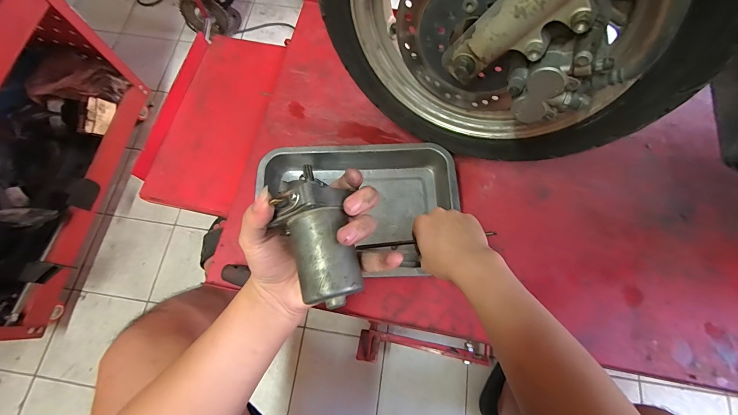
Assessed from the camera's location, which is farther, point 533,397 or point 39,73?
point 39,73

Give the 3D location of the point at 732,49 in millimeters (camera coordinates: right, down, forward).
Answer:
(314, -136, 278)

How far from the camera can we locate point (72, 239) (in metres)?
0.772

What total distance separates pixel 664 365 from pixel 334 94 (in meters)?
0.674

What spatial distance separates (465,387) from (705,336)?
0.444 meters

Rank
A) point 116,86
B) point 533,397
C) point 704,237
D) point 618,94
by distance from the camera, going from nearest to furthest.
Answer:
point 533,397 < point 618,94 < point 704,237 < point 116,86

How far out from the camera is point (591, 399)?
0.843 ft

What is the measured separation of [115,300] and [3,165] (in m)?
0.441

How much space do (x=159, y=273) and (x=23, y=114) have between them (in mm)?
515

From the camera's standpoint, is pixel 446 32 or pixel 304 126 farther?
pixel 304 126

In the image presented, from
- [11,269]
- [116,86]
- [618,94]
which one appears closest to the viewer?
[618,94]

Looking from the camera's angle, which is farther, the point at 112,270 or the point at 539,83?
the point at 112,270

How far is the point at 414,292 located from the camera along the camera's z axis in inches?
19.38

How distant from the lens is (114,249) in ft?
2.787

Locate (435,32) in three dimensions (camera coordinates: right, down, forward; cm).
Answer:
(7.5, -19.7, 36.2)

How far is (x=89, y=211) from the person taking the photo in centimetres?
79.1

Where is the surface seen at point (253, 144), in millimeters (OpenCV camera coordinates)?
(-204, -111, 565)

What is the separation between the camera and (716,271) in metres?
0.499

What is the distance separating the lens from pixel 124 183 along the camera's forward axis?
90.7 cm

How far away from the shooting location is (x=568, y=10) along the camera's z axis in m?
0.255

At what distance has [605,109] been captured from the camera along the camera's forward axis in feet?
1.205

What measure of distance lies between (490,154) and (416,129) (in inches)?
4.81

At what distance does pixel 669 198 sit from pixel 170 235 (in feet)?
3.529
